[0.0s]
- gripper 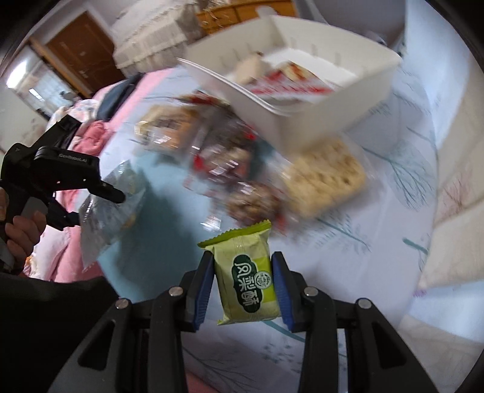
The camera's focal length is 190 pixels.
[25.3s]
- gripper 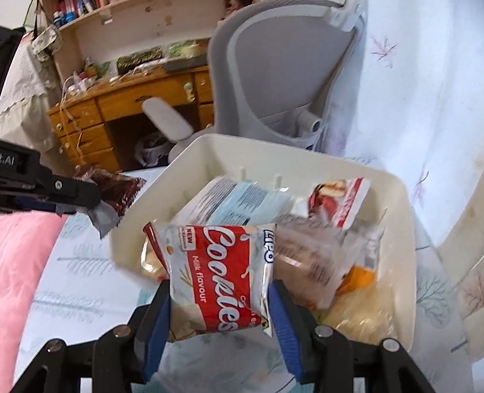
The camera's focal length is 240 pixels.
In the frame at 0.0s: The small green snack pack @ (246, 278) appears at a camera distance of 10.8 cm.
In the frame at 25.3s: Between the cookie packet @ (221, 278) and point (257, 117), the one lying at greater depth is point (257, 117).
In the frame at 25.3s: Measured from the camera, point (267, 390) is 18.1 cm away.
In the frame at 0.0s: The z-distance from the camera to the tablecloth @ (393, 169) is 16.6 cm.
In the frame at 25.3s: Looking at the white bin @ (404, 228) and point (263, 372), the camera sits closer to point (263, 372).
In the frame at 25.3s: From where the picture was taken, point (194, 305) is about 10.5 cm away.
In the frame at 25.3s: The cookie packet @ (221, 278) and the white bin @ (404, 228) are 23.8 cm apart.
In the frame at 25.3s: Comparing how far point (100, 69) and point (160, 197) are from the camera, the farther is point (100, 69).
